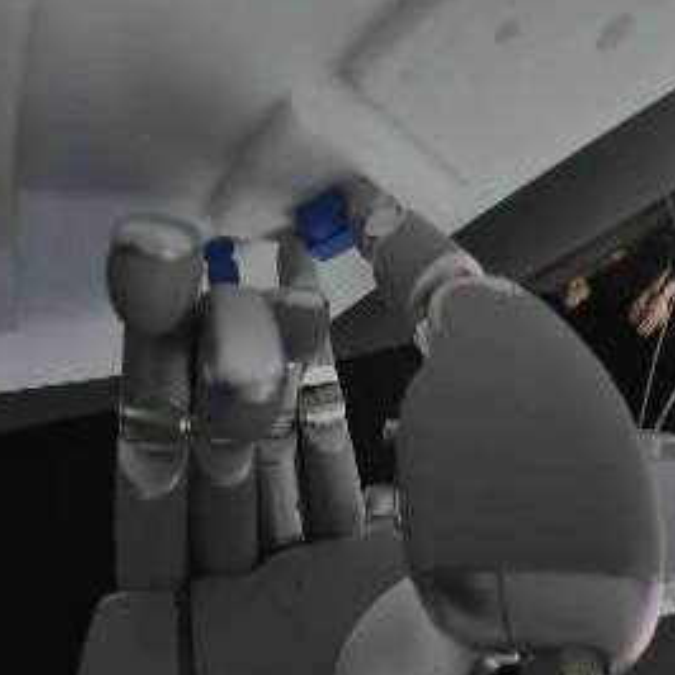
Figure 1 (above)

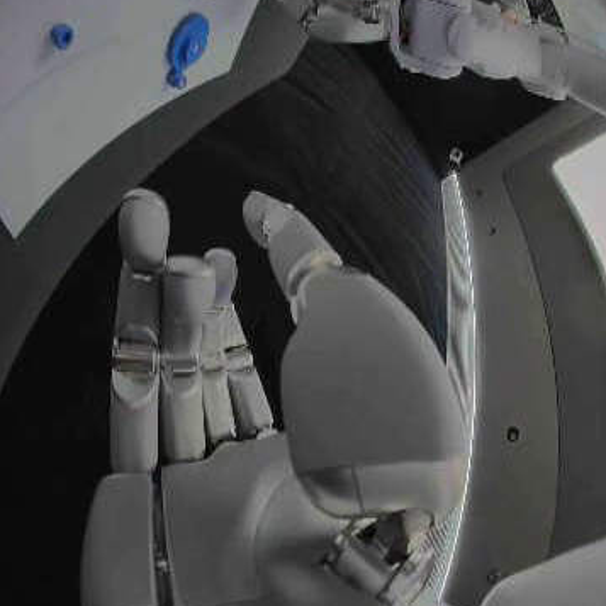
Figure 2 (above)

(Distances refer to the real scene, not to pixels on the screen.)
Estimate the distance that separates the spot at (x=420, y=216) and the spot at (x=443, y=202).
Best guess: 95.3cm.
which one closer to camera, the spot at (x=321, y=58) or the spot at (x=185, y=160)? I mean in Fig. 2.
The spot at (x=185, y=160) is the nearer one.
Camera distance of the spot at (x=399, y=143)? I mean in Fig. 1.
I'd say 11.6cm.
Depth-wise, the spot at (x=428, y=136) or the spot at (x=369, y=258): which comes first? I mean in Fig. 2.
the spot at (x=369, y=258)
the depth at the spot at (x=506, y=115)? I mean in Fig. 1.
11.4cm, roughly.
